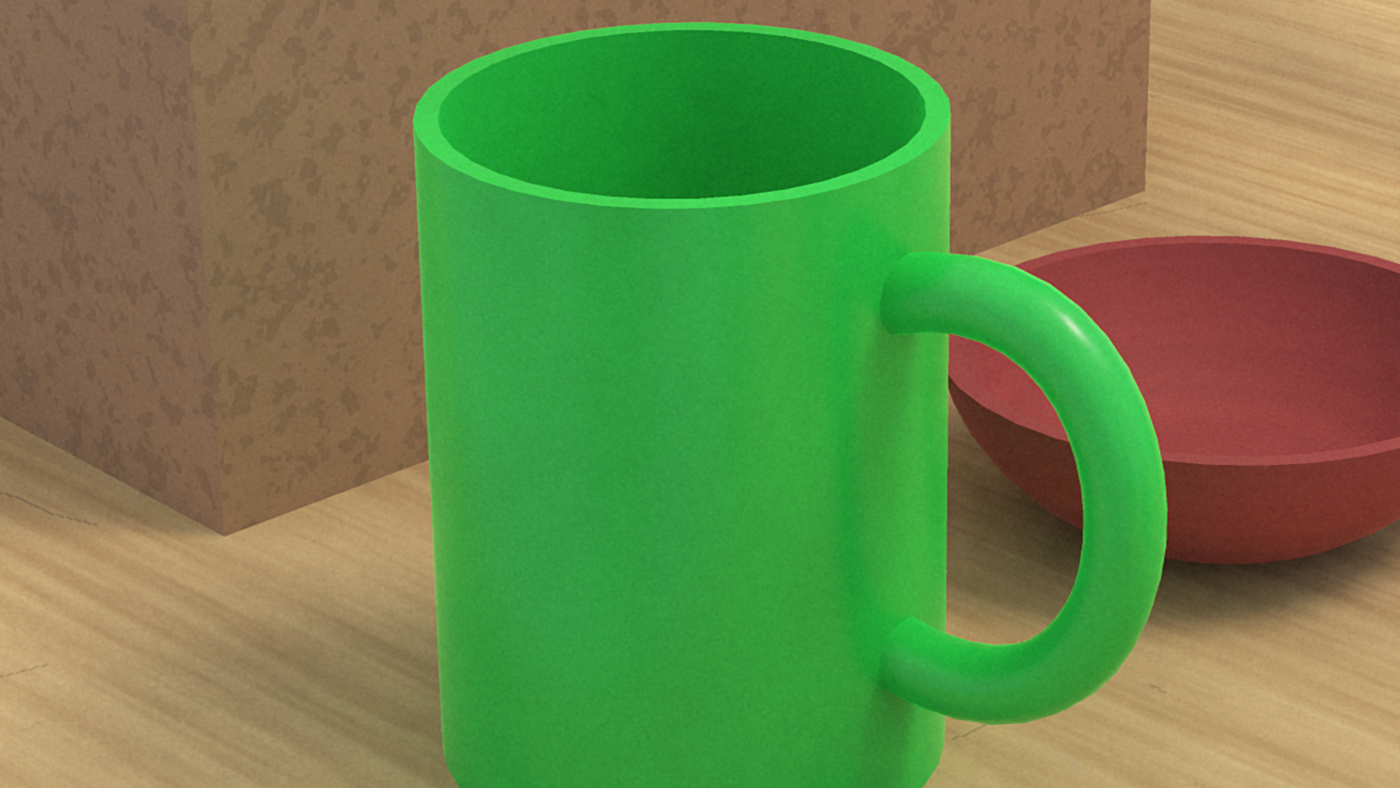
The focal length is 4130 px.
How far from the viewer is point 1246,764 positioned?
0.541m

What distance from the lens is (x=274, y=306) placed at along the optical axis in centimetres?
60.1

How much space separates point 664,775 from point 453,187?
7.9cm

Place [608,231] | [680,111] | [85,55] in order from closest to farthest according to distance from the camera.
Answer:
[608,231] < [680,111] < [85,55]

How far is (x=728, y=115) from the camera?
0.547 meters

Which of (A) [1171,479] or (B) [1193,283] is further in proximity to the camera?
(B) [1193,283]

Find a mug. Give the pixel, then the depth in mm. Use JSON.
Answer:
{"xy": [730, 419], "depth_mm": 496}

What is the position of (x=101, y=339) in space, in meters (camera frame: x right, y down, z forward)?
(-0.089, -0.008, 0.618)

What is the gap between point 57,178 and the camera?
0.614 meters

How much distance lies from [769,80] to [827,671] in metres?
0.081

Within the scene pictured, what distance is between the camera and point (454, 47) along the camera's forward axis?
24.01 inches

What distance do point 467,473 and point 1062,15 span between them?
0.722ft

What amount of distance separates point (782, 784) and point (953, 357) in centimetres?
9.9

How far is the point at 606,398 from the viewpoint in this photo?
1.626 feet

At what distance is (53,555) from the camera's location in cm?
60.3

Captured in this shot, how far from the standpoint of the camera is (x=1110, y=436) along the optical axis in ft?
1.598

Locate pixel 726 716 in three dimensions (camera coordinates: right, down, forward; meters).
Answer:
(0.003, 0.040, 0.512)

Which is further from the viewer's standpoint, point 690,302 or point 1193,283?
point 1193,283
